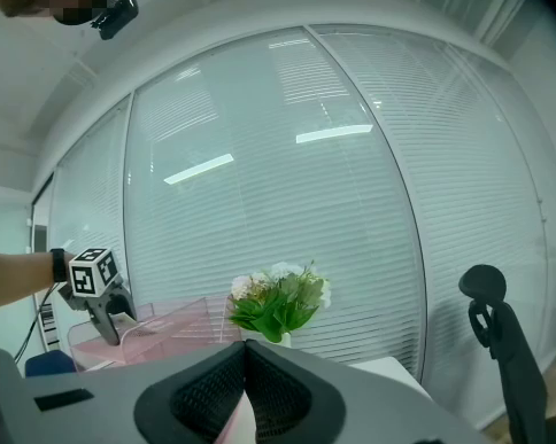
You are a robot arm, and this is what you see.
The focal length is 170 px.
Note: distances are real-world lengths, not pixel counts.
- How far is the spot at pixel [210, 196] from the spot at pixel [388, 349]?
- Somewhere around 77.2 centimetres.
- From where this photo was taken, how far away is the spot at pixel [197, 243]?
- 53.6 centimetres from the camera.
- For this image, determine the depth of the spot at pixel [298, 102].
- Depth: 62.6 centimetres.
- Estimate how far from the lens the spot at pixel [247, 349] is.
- The depth is 8.8 centimetres.
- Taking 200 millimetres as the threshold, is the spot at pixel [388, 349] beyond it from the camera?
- yes
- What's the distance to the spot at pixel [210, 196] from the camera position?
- Somewhere near 56.8 centimetres.
